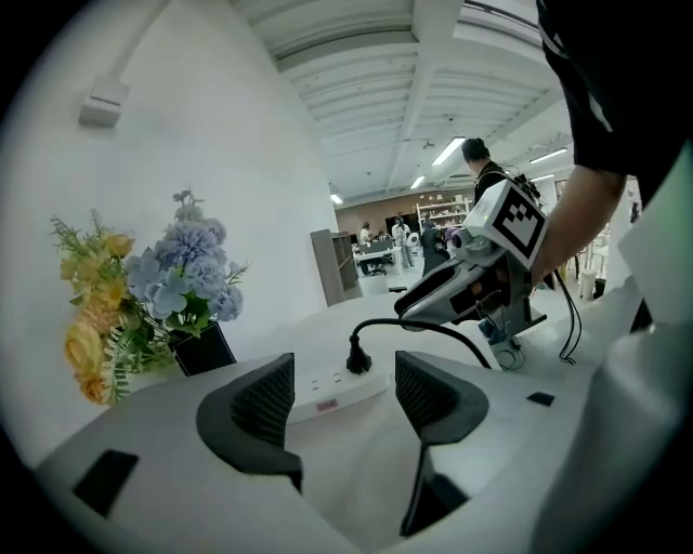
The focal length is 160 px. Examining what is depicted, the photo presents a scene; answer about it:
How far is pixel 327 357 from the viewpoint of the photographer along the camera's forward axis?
0.301 metres

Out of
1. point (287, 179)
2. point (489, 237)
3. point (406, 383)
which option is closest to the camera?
point (406, 383)

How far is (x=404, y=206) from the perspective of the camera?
396.6cm

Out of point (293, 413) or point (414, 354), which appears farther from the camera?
point (293, 413)

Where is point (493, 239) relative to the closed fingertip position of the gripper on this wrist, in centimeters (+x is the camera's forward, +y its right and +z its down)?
(1.4, 13.2, -8.8)

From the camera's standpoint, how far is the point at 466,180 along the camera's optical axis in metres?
3.622

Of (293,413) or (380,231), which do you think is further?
(380,231)

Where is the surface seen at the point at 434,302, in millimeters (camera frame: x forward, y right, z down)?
(159, 92, 29)

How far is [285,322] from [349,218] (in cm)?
388.7

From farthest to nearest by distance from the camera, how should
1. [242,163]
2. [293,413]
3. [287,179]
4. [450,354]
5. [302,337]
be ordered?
[287,179]
[242,163]
[302,337]
[450,354]
[293,413]

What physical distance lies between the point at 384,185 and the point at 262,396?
4706 mm

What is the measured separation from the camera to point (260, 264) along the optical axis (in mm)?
537

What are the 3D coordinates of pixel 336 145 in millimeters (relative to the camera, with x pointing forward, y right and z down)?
(2354, -191, -2224)

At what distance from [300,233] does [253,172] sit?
42.5cm

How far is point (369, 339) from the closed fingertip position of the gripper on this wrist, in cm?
24.6

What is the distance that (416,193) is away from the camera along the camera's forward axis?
3.864 m

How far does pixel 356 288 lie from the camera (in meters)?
1.767

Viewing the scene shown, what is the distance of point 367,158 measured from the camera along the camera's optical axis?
9.733ft

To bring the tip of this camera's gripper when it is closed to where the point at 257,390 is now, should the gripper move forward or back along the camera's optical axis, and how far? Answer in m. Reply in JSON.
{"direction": "back", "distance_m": 0.058}

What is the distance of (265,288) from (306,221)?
0.645 metres

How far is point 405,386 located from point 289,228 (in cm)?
84.1

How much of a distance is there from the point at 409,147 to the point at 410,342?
372.0 centimetres

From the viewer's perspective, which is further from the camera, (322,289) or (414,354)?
(322,289)

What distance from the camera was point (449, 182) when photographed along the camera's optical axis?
372.6cm

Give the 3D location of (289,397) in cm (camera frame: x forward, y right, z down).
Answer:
(7.5, -3.2, 6.8)

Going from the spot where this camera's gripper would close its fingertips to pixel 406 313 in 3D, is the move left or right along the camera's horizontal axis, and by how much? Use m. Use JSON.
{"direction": "right", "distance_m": 0.060}

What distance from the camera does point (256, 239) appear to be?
0.527 m
